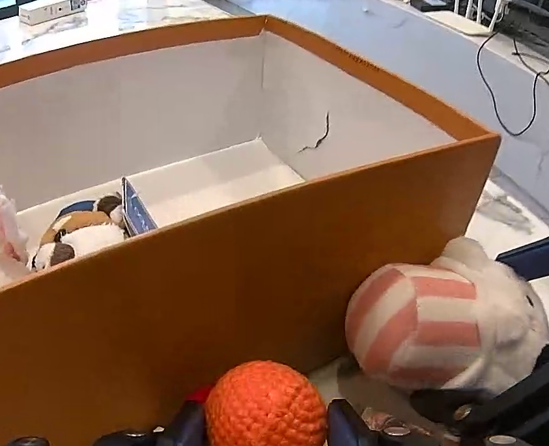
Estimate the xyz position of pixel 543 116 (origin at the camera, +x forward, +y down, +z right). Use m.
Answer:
(1.103, -0.298, 0.688)

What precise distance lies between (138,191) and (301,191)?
8.71 inches

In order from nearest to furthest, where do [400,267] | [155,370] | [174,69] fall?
[155,370], [400,267], [174,69]

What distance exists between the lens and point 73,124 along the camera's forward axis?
0.316 metres

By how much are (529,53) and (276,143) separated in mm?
1211

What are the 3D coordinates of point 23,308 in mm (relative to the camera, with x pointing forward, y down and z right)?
(125, 23, -72)

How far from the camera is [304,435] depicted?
0.139 metres

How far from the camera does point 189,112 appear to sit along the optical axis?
359 millimetres

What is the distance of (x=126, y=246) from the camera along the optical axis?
0.135 metres

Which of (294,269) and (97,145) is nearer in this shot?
(294,269)

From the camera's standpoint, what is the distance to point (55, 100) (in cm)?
29.8

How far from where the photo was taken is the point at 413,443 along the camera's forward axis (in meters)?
0.092

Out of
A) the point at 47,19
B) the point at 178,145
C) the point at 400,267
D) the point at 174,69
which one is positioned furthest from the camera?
the point at 47,19

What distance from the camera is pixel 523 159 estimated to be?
120.2 centimetres

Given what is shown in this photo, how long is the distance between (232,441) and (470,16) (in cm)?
161.5

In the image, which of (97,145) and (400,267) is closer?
(400,267)

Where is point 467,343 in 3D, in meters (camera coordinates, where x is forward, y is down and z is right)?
(0.190, 0.049, 0.082)

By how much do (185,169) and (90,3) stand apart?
2.341 feet

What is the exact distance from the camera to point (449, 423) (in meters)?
0.193

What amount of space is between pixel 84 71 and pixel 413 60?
1.391 meters

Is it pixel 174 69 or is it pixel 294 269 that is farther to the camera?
pixel 174 69

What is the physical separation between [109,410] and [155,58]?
0.792 ft

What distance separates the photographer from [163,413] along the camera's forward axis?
0.190 meters
